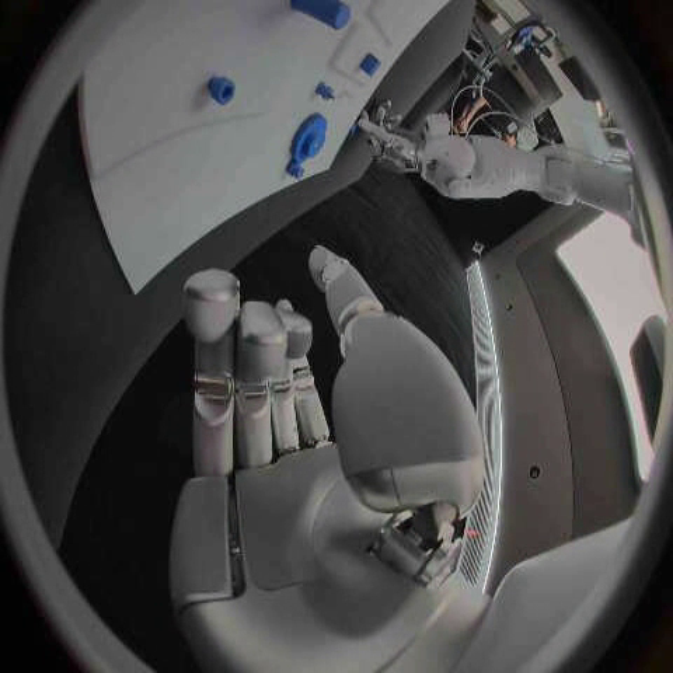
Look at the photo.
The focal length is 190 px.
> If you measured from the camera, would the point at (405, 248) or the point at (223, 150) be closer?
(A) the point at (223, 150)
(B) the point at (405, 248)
(A)
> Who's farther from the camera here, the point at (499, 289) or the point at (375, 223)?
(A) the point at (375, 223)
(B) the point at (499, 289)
(B)
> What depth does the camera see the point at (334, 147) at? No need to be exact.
0.3 m
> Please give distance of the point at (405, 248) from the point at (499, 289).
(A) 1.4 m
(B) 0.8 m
(A)
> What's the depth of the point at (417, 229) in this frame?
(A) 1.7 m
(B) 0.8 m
(A)
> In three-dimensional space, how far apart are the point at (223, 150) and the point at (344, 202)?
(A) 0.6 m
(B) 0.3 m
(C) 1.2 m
(C)
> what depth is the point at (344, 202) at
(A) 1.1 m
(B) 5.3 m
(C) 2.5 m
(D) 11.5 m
(A)
